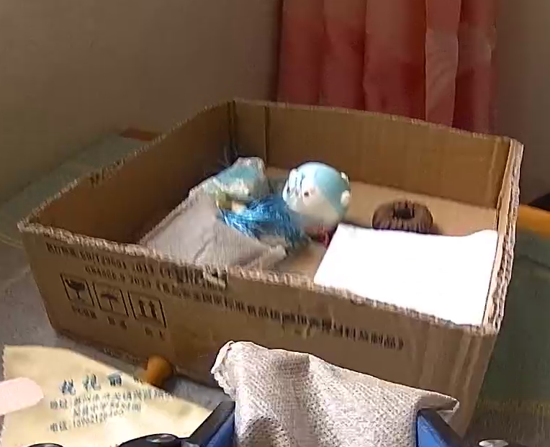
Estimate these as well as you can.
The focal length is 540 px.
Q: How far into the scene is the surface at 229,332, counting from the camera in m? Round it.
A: around 0.24 m
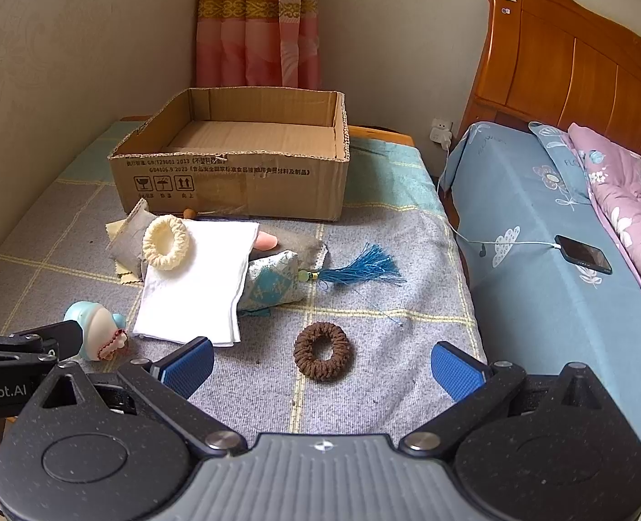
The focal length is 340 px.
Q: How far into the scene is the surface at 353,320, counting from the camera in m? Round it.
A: around 0.28 m
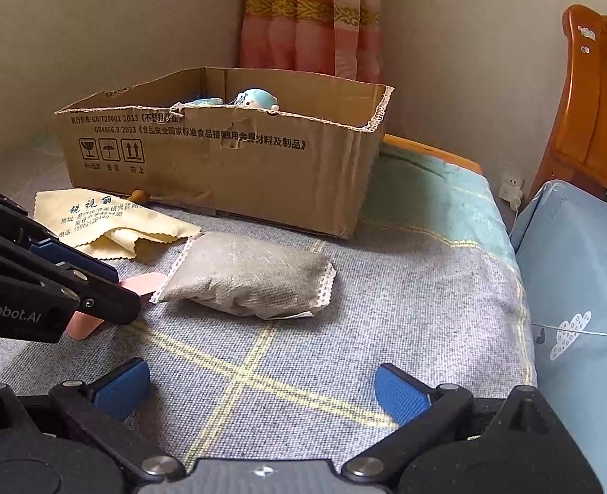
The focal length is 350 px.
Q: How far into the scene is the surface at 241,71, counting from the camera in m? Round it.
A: around 0.41 m
